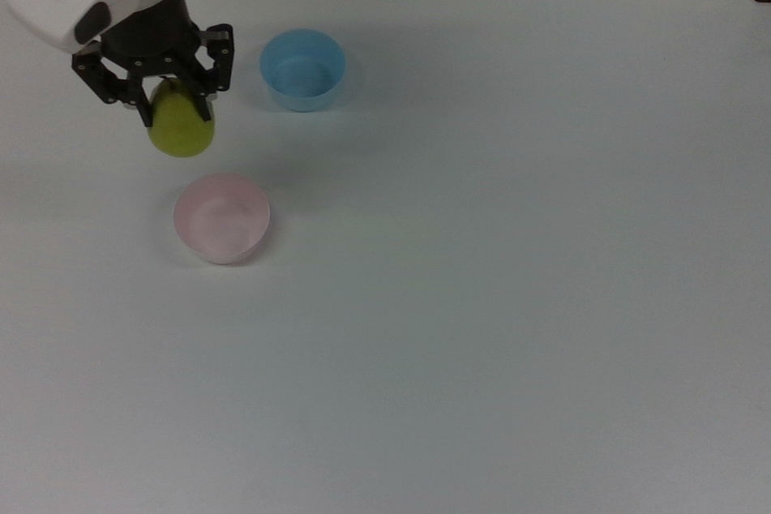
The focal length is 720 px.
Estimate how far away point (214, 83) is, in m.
0.66
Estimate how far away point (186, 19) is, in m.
0.58
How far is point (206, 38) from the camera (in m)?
0.62
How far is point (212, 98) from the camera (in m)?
0.69
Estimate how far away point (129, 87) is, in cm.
64.1
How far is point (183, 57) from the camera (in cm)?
62.5
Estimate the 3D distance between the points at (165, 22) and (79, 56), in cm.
10.1
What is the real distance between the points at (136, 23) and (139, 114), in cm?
14.7
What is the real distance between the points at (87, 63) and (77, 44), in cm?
11.5
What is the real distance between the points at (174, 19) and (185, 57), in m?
0.06
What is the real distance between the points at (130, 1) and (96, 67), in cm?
12.6
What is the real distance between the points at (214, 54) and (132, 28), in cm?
8.9
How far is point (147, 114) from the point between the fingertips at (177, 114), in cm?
3.3
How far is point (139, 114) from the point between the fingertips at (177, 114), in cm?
3.9
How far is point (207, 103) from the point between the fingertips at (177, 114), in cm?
4.0
